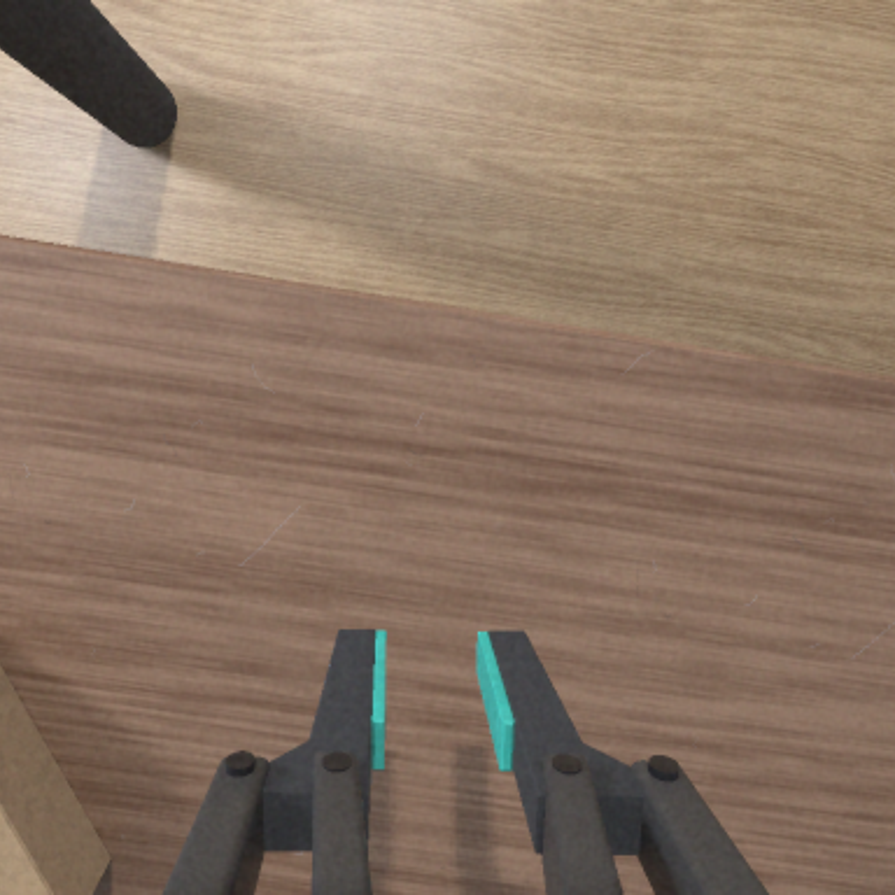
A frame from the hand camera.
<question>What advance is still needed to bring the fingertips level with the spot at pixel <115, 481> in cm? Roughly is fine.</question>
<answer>around 8 centimetres</answer>
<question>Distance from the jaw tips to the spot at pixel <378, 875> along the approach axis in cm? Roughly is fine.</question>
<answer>around 7 centimetres</answer>
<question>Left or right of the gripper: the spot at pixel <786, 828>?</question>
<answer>right</answer>
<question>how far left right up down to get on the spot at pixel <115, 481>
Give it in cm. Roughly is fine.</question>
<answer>10 centimetres left; 2 centimetres up</answer>
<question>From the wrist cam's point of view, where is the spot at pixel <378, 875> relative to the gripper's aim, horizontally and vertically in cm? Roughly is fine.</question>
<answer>1 centimetre left; 12 centimetres down</answer>
